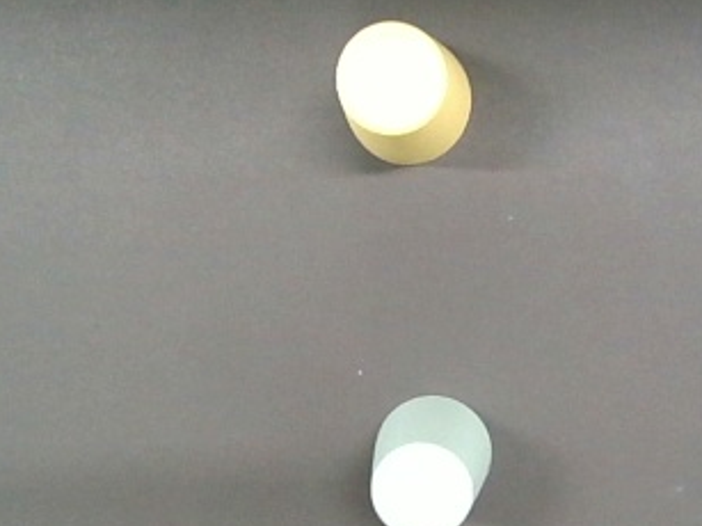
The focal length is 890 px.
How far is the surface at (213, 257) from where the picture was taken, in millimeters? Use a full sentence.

The range from the camera to the surface at (213, 257) is 580 millimeters.

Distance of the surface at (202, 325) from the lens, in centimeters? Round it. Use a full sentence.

In camera coordinates, the surface at (202, 325) has a depth of 58 centimeters.

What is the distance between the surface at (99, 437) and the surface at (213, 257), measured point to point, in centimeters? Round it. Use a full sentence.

The distance separating the surface at (99, 437) and the surface at (213, 257) is roughly 15 centimeters.

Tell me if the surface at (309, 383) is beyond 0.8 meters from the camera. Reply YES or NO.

NO.

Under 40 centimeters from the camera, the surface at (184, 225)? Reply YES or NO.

NO.

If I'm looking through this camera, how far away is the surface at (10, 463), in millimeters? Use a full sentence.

The camera is separated from the surface at (10, 463) by 612 millimeters.

